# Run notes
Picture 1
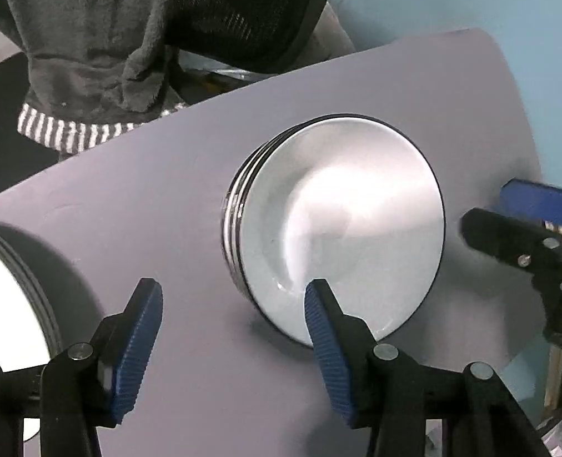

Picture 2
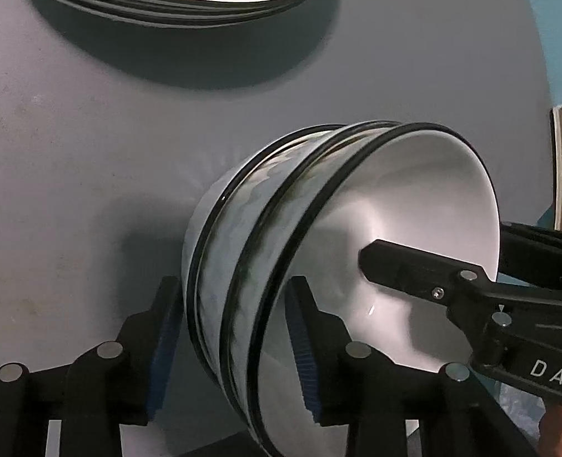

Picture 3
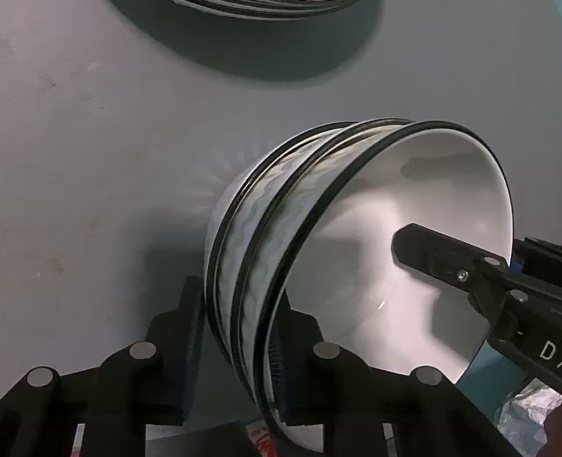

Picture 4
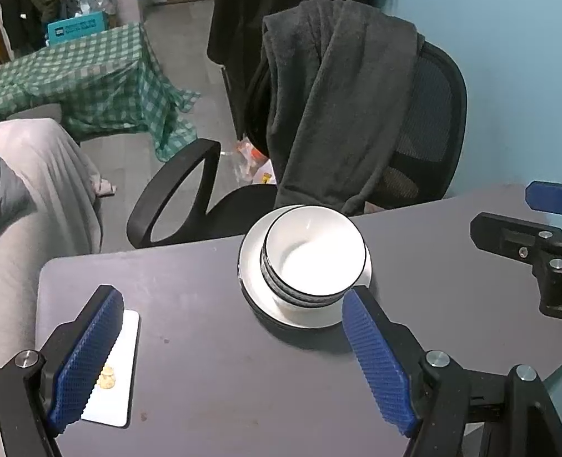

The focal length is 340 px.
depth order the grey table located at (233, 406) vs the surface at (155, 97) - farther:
the surface at (155, 97)
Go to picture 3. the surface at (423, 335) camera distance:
15.6 centimeters
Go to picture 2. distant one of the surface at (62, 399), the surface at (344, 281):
the surface at (344, 281)
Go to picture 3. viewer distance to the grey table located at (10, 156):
11.1 centimeters
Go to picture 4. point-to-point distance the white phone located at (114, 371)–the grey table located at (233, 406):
15.2 centimeters
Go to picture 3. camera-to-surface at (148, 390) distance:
6.7 centimeters
